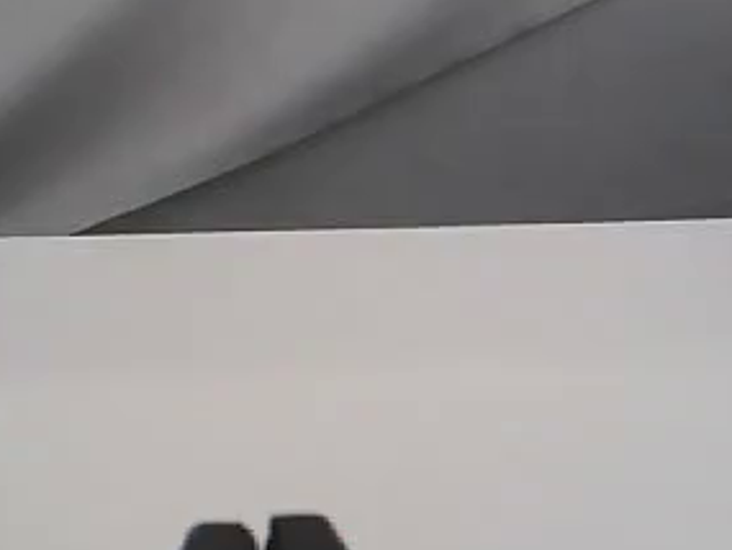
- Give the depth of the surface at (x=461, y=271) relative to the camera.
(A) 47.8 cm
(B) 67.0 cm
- (B)
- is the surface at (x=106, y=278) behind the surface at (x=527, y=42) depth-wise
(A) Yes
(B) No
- (B)
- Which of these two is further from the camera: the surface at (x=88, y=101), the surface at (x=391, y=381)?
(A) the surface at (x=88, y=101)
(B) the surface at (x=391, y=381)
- (A)
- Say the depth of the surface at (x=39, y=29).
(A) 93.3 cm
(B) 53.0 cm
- (A)
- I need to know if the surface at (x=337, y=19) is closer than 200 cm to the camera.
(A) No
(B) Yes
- (B)
